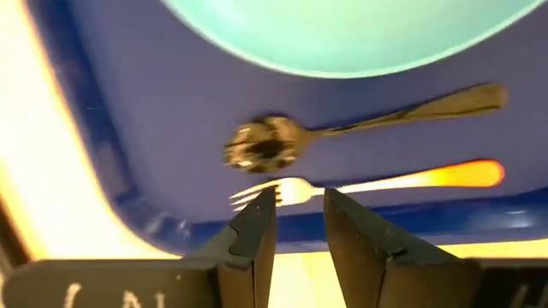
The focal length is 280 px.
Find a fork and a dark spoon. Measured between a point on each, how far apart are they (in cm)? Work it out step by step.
Fork: at (402, 179), depth ≈ 17.9 cm
Dark spoon: at (342, 131), depth ≈ 17.7 cm
Gap in the image plane ≈ 5.0 cm
Depth gap = 17.9 − 17.7 = 0.2 cm
Straight-line distance = √(gap in the image plane² + depth gap²) = √(5.0² + 0.2²) = 5.0 cm
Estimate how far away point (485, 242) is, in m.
0.169
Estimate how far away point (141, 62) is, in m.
0.188
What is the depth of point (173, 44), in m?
0.180
